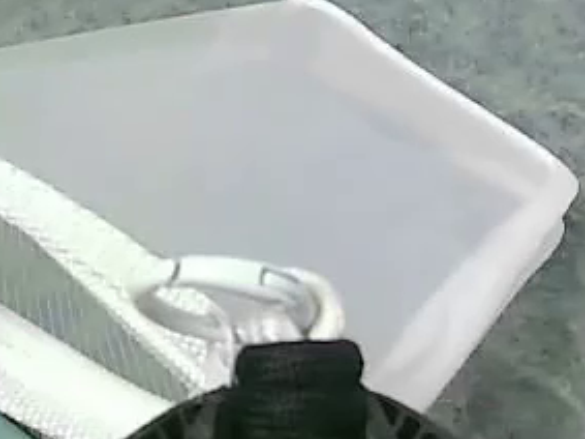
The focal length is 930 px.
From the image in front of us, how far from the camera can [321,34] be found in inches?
13.72

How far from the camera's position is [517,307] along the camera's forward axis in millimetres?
284

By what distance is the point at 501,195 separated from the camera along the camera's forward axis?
0.31 meters

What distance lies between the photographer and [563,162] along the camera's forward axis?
322mm

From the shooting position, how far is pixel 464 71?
13.74 inches

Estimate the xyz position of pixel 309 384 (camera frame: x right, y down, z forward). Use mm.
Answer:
(2, 22, 123)

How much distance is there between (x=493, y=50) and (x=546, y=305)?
0.12 m

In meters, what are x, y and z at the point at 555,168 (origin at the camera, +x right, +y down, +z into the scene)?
(0.090, -0.017, 0.316)

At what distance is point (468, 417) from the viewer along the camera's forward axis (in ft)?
0.86

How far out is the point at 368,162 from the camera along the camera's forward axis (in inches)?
12.19

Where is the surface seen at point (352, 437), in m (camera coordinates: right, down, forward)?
(0.008, 0.029, 0.125)

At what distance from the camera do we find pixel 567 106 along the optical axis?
1.120ft

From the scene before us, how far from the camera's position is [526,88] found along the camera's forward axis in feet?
1.14
